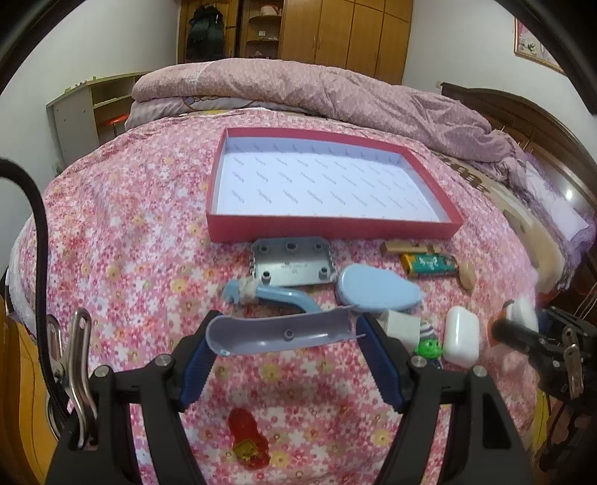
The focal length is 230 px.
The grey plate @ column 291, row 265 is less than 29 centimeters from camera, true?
Yes

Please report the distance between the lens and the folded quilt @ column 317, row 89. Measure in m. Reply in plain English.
The distance from the camera to the folded quilt @ column 317, row 89 is 0.621 meters.

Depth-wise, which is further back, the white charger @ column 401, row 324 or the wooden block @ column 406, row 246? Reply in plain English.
Looking at the white charger @ column 401, row 324 and the wooden block @ column 406, row 246, the one further back is the wooden block.

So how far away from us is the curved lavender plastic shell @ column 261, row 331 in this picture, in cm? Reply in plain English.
Measured from the camera, the curved lavender plastic shell @ column 261, row 331 is 10.0 centimeters away.

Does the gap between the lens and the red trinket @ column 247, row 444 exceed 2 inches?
Yes

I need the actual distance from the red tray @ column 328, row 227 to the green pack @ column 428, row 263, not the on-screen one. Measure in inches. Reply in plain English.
The red tray @ column 328, row 227 and the green pack @ column 428, row 263 are 4.3 inches apart.

